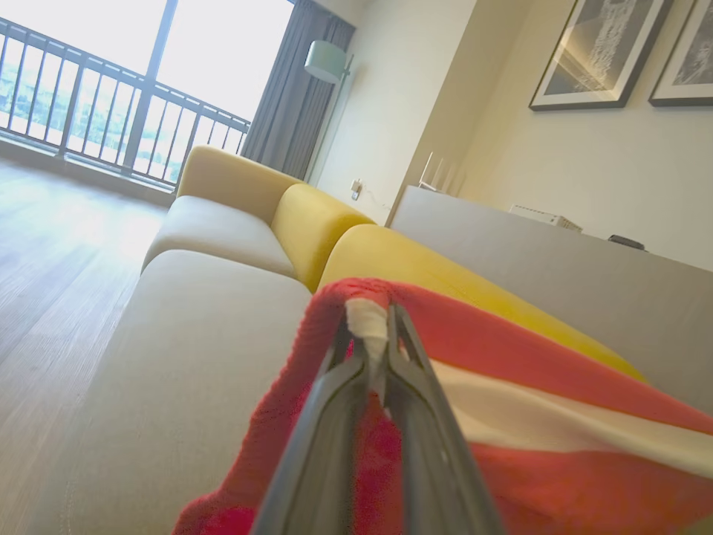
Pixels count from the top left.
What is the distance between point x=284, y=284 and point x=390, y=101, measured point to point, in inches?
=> Around 53.7 in.
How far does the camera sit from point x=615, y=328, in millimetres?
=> 761 mm.
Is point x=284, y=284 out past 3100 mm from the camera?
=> no
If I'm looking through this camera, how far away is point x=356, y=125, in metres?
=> Depth: 2.439 m.
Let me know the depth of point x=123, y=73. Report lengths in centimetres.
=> I'd estimate 266.5 cm.
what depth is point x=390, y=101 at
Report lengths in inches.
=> Approximately 82.7 in.
